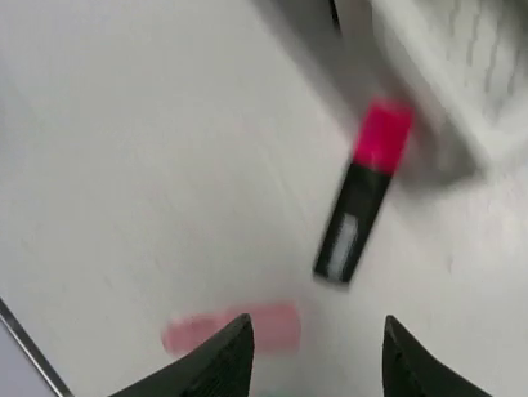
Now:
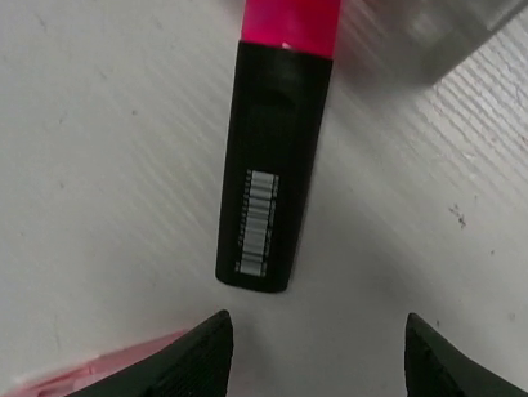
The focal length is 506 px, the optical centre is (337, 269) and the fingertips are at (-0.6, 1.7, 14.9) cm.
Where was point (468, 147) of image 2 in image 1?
[458, 227]
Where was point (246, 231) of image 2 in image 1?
[335, 249]
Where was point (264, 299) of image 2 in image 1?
[334, 288]
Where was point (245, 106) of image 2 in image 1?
[347, 189]
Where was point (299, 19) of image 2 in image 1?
[380, 153]
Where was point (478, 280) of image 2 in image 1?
[453, 299]
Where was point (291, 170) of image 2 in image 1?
[365, 223]
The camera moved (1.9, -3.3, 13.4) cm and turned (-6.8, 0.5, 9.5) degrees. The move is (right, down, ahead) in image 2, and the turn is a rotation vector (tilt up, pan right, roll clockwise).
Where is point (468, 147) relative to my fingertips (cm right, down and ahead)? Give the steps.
Same point in image 1: (458, 227)
Lens distortion: small, but the parallax is too slight for a reliable depth
Depth by eye ≈ 15.6 cm
Right of the camera = (x − centre x) × depth ÷ focal length = (468 − 337) × 15.6 ÷ 506 = 4.0 cm
Down from the camera = (y − centre y) × depth ÷ focal length = (147 − 269) × 15.6 ÷ 506 = -3.8 cm
Offset = (right, down, depth) − fingertips = (4.0, -3.8, 15.6) − (-0.6, 1.7, 14.9) = (4.6, -5.5, 0.7) cm
Is that point where the fingertips would close? no
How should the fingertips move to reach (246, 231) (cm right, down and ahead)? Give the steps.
Same point in image 1: (335, 249)
Lens distortion: small
With the camera's turn undone = (335, 249) rotated by (6.8, -0.5, -9.5) degrees = (322, 190)
Parallax in x = 322 − 246 = 76 px
Pixels from centre = 322 − 337 = -15 px
Depth = (focal length × move right − pixels from centre × move ahead) ÷ parallax = (506 × 1.9 − (-15) × 13.4) ÷ 76 = (961.4 − (-201)) ÷ 76 = 1162.4 ÷ 76 = 15.3 cm
Right of the camera = (x − centre x) × depth ÷ focal length = (246 − 337) × 15.3 ÷ 506 = -2.8 cm
Down from the camera = (y − centre y) × depth ÷ focal length = (231 − 269) × 15.3 ÷ 506 = -1.1 cm
Offset = (right, down, depth) − fingertips = (-2.8, -1.1, 15.3) − (-0.6, 1.7, 14.9) = (-2.2, -2.8, 0.4) cm
Is that point where the fingertips would close? no
